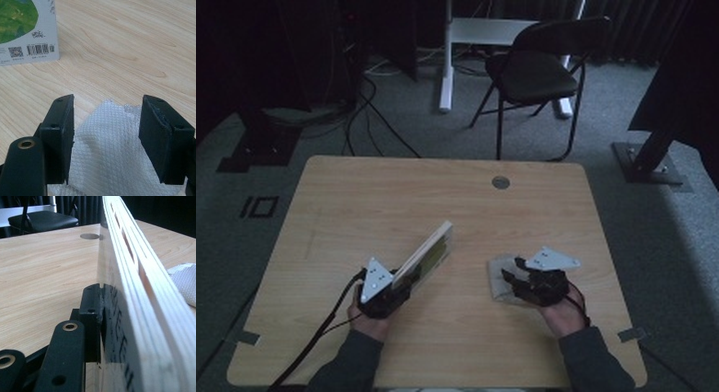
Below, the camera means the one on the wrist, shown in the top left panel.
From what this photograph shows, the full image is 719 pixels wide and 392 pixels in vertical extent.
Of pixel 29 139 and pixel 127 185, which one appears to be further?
pixel 127 185

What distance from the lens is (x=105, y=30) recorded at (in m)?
0.295

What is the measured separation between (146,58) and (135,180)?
0.175 metres

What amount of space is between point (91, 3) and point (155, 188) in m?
0.312

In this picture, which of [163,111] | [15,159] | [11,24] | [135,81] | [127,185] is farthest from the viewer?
[135,81]

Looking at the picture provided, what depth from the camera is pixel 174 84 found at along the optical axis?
9.34 inches

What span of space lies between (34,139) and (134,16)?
30.6 centimetres

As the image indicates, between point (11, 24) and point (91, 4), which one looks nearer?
point (11, 24)

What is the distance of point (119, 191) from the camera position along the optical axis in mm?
123

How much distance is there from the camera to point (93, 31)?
0.957ft

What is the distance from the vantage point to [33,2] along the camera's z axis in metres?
0.194

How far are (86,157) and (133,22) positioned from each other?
240 millimetres

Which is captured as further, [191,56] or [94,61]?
[191,56]

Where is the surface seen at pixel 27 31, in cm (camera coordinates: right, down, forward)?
(-7.7, -7.2, 21.4)

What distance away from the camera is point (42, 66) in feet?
0.783

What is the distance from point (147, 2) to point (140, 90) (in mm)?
213

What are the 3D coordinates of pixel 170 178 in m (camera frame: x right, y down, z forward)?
(0.028, 0.031, 0.078)

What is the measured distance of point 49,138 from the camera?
0.241 ft

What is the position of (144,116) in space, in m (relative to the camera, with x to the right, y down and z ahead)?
(0.024, 0.010, 0.104)

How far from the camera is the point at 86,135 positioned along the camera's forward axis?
15.5cm

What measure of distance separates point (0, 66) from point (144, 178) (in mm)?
201

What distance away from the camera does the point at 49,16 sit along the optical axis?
208 millimetres

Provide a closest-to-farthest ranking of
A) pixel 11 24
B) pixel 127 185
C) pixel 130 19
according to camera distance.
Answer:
pixel 127 185 → pixel 11 24 → pixel 130 19
